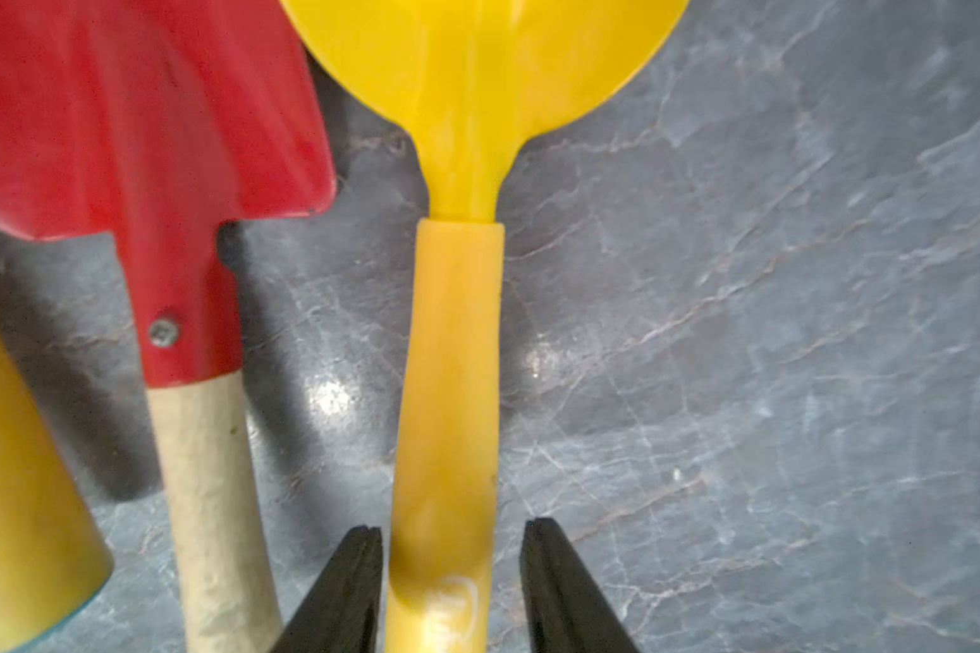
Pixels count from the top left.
- If the photo were cut vertically halfway between the red shovel at pixel <109, 85> and the yellow shovel at pixel <480, 42>, would the red shovel at pixel <109, 85> be on the right or left piece?
[A] right
[B] left
- [B] left
- To approach the red shovel at pixel <109, 85>, should a gripper at the image's centre head left or right in the picture?
[A] left
[B] right
- [A] left
